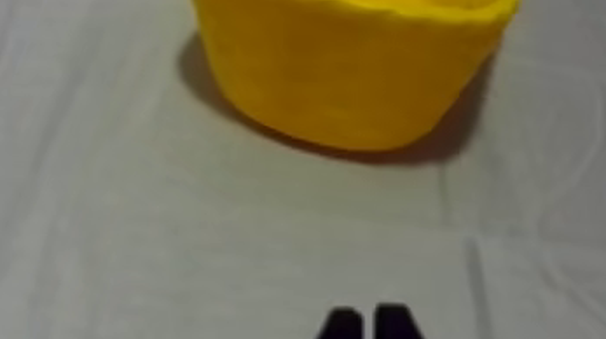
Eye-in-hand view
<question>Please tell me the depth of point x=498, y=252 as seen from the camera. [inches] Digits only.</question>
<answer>13.5</answer>
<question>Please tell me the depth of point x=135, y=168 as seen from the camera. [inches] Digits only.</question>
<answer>13.8</answer>
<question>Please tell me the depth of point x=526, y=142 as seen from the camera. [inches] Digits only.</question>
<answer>16.0</answer>
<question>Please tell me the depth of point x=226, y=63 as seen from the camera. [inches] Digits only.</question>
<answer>14.0</answer>
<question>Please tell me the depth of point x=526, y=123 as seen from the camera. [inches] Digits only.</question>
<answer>16.6</answer>
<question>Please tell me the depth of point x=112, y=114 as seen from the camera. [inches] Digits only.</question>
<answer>14.8</answer>
